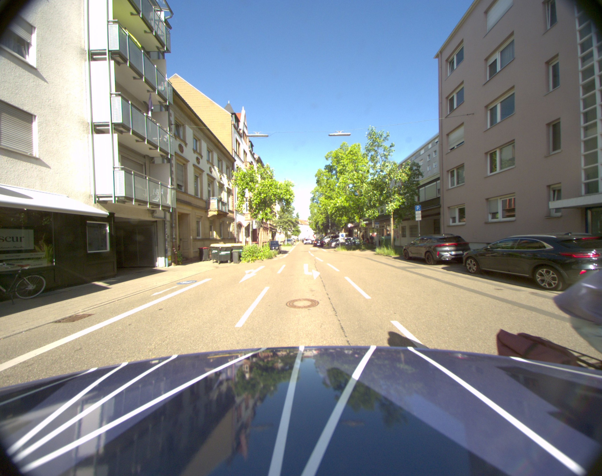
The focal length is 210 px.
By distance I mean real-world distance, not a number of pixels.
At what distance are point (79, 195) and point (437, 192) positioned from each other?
25.2 m

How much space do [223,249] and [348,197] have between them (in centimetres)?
1586

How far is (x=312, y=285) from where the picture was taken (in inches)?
294

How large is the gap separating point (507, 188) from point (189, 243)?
773 inches

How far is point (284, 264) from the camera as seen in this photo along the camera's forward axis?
14.0 m

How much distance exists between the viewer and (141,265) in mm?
12309

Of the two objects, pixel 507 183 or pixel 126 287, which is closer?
pixel 126 287

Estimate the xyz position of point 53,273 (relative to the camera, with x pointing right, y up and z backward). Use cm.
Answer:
(-810, -109, -689)

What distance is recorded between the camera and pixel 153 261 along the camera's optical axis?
39.9 feet

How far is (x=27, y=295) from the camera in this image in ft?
19.8

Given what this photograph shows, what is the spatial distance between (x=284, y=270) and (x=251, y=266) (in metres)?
3.56

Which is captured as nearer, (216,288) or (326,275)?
(216,288)

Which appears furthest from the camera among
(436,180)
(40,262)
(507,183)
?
(436,180)

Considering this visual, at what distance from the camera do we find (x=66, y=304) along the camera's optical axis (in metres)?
6.13

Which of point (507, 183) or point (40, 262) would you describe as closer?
point (40, 262)

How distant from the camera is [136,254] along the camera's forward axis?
1224 centimetres

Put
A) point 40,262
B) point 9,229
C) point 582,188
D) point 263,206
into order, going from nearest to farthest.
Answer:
point 40,262
point 9,229
point 582,188
point 263,206

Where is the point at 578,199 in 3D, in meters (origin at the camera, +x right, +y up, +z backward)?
(10.98, 1.60, -8.39)

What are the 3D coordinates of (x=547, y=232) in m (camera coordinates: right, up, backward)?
(11.02, 0.36, -9.51)

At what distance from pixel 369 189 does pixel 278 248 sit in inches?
414

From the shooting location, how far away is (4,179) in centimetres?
585

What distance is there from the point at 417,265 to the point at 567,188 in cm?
659

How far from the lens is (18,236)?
6.04 metres
